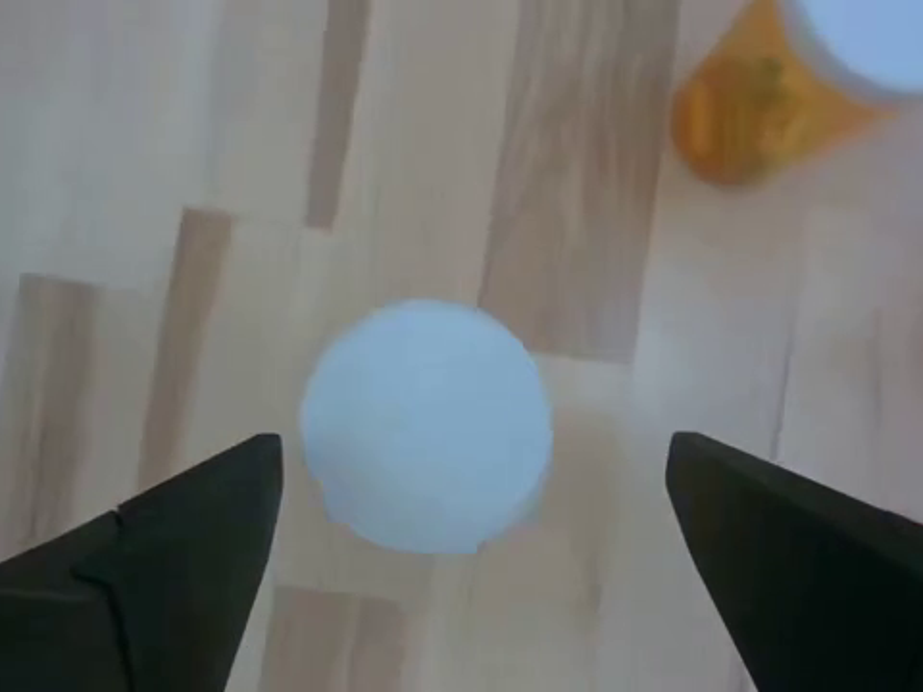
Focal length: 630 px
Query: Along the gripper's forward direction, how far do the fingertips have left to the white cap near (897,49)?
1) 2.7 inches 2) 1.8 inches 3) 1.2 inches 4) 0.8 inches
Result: 3)
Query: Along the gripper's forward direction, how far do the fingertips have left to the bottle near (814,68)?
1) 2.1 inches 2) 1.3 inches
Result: 2)
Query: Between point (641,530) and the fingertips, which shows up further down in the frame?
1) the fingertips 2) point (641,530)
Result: 2)
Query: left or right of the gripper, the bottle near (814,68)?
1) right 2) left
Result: 1)
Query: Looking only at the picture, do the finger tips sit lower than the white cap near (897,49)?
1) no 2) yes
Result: 2)
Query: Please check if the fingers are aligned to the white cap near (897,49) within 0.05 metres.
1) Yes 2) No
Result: 2)
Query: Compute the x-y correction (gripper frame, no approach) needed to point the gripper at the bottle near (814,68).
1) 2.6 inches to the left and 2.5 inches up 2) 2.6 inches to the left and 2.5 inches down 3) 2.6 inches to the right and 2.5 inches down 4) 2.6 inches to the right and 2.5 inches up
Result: 4)
